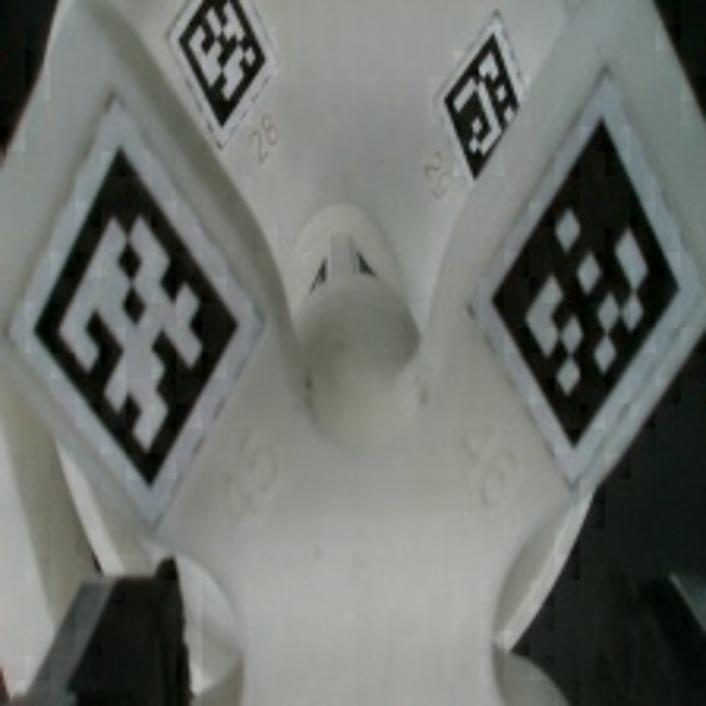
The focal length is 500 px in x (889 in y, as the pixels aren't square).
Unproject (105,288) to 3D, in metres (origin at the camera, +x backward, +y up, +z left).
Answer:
(-0.067, 0.004, 0.034)

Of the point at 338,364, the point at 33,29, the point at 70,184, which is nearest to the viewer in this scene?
the point at 70,184

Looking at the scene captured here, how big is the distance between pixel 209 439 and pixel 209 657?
14.0cm

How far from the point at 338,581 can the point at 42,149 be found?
53 mm

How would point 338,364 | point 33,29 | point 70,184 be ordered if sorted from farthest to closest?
1. point 33,29
2. point 338,364
3. point 70,184

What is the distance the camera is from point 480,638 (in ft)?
0.266

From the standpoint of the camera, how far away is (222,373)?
71mm

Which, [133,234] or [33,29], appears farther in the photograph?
[33,29]

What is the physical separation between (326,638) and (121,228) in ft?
0.150

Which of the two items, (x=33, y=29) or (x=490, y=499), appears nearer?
(x=490, y=499)

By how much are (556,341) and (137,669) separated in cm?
6.3

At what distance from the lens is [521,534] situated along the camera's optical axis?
0.257ft

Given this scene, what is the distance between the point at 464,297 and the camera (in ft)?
0.229

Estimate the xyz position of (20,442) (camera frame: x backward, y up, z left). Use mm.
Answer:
(-162, -17, 109)

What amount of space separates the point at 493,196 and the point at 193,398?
45 mm

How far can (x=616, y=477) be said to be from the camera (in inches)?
8.10

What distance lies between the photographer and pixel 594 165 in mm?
67

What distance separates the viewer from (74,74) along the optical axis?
62mm

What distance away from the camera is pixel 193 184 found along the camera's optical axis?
0.216ft

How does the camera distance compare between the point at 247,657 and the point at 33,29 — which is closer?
the point at 247,657

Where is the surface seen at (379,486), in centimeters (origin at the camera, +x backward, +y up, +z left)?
(-7.5, -1.2, -0.3)

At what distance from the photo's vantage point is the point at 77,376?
6.9cm
